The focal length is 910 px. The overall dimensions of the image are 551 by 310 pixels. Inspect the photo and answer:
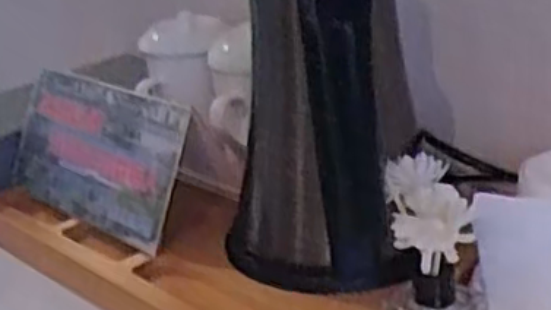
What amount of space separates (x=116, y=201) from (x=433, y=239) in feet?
0.87

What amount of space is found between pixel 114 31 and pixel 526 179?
0.71 m

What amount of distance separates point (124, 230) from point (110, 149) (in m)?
0.06

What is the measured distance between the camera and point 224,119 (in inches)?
26.29

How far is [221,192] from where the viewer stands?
62.0 centimetres

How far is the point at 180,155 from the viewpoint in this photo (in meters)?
0.61

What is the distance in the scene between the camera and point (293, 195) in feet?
1.89

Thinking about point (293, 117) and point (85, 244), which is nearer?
point (293, 117)

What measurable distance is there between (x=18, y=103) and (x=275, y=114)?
10.55 inches

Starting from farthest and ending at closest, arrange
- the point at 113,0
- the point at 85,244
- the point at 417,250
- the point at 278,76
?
the point at 113,0 > the point at 85,244 > the point at 278,76 > the point at 417,250

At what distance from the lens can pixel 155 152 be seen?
63.0 cm

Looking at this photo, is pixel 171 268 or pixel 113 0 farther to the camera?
pixel 113 0

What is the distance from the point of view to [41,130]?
0.73 meters

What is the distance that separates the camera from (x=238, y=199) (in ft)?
2.00

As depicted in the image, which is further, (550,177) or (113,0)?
(113,0)

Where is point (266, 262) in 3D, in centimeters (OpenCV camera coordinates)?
(-0.6, 6.9, 58.6)

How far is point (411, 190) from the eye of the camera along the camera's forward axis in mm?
495

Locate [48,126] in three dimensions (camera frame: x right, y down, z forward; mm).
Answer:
(-180, -23, 722)

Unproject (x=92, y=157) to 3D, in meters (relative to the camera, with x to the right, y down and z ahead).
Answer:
(-0.135, 0.002, 0.674)

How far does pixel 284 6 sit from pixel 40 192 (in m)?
0.28

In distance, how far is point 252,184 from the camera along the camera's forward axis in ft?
1.95

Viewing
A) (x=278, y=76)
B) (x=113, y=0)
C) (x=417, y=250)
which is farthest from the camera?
(x=113, y=0)

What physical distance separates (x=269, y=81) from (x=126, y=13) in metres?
0.60
